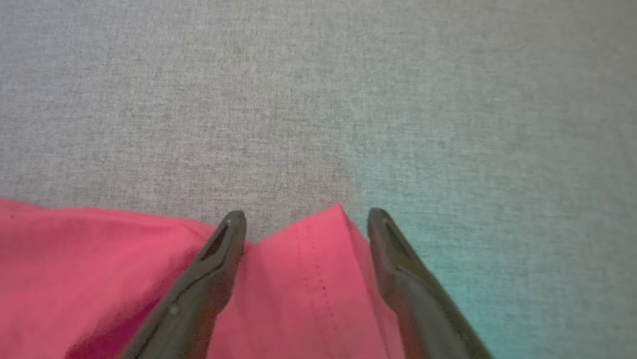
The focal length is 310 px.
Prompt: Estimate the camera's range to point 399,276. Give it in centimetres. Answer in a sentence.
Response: Along the camera's viewing axis, point 399,276 is 8.0 cm out.

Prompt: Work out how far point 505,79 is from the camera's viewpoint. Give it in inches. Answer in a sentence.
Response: From the viewpoint of this photo, point 505,79 is 5.6 in away.

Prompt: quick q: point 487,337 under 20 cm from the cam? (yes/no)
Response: yes

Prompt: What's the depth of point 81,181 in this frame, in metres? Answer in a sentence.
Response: Seen from the camera, point 81,181 lies at a depth of 0.132 m.

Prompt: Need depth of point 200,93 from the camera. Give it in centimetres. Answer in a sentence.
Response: In this image, the depth of point 200,93 is roughly 14.3 cm.

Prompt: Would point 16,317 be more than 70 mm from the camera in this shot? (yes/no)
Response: yes

